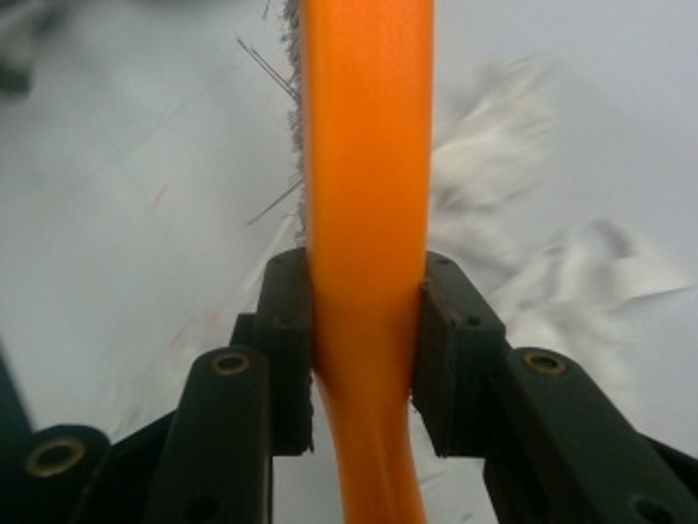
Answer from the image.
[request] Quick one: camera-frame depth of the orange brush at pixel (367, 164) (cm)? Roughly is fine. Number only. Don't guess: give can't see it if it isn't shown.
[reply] 8
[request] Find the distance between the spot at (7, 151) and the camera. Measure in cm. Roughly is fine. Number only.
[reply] 28
